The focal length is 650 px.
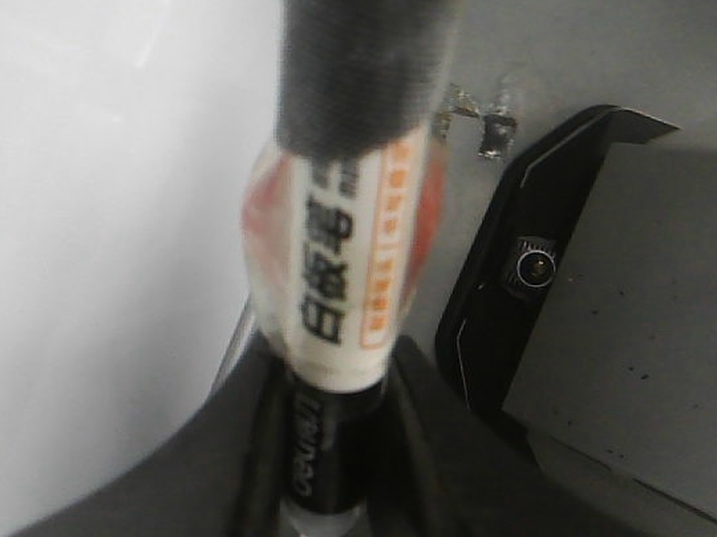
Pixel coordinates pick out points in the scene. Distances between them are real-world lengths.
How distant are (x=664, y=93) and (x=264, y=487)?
1128 mm

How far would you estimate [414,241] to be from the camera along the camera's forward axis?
9.2 cm

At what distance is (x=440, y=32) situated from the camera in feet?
0.23

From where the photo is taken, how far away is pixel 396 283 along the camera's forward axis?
0.09 m

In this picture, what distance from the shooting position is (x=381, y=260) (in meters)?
0.09

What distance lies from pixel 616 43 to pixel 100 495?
1.14 metres

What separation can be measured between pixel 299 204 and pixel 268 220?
1.3cm

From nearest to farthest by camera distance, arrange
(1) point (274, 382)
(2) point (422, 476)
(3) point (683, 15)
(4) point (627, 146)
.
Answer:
(2) point (422, 476) < (1) point (274, 382) < (4) point (627, 146) < (3) point (683, 15)

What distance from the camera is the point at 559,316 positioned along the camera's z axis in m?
0.83

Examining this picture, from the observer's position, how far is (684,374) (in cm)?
60.1

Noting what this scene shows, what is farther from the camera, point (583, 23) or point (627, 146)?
point (583, 23)

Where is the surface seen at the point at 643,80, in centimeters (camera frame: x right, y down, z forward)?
(45.4, -30.2, 104.9)

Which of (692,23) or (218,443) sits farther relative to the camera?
(692,23)

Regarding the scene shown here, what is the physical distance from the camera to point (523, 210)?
37.54 inches

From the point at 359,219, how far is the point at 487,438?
0.113ft

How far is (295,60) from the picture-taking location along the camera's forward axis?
0.241 feet

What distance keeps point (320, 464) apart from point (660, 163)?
0.75m

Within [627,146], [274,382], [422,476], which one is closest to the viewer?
[422,476]

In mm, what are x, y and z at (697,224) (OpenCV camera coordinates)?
(333, -44, 656)

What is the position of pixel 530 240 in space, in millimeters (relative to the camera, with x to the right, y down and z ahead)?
(238, -39, 911)

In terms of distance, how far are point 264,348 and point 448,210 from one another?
973mm

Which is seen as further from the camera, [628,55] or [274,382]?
[628,55]

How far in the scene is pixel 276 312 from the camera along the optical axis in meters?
0.10
